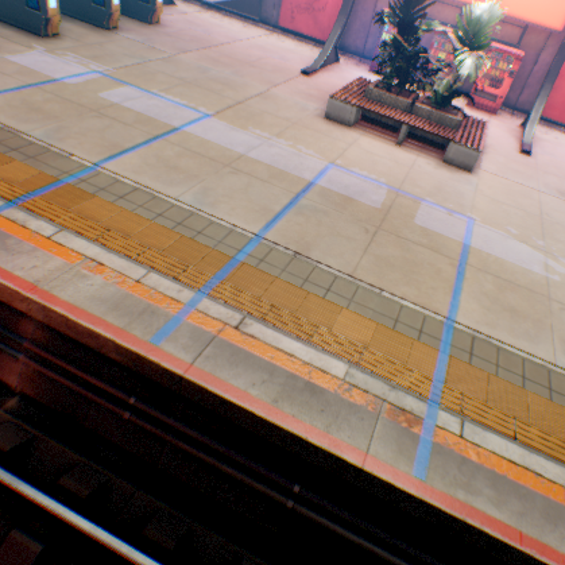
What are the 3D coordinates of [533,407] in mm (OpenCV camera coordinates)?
(3003, 1487, 5018)

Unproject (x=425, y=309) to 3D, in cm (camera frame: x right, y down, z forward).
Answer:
(204, 37, 600)

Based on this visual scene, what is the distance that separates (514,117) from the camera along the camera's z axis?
46.8 ft

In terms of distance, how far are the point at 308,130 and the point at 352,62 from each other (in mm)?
7726

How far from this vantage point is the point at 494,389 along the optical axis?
5139mm

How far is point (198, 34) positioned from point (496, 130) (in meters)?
10.5

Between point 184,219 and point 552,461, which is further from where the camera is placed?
point 184,219

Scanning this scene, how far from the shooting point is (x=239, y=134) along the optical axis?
9092mm

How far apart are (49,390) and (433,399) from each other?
14.7ft

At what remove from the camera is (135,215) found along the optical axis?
649cm

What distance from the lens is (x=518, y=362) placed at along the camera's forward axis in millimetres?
5535

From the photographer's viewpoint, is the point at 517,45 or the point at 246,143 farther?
the point at 517,45

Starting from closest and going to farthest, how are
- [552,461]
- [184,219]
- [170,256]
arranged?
1. [552,461]
2. [170,256]
3. [184,219]

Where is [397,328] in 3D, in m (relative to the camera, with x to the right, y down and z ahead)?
(1.53, 0.59, 5.64)

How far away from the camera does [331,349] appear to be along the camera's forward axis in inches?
204

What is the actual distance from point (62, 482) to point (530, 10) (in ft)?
54.6

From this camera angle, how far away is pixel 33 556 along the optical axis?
4.42m

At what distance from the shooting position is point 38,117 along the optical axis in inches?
318

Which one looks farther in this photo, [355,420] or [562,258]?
[562,258]

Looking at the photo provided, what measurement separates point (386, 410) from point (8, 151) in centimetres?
688

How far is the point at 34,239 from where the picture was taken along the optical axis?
5.82 metres

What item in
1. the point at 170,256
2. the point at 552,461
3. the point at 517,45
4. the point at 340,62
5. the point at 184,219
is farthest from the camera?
the point at 340,62

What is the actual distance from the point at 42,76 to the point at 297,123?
5539 mm
